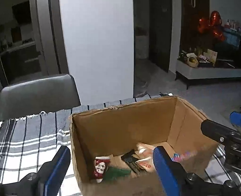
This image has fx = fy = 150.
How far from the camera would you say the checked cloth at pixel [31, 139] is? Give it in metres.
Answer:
0.389
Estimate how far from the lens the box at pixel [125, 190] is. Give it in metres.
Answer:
0.162
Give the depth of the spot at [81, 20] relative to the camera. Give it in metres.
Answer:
1.020
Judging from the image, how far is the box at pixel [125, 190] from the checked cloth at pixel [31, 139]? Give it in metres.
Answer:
0.372
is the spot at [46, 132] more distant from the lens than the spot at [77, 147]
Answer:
yes
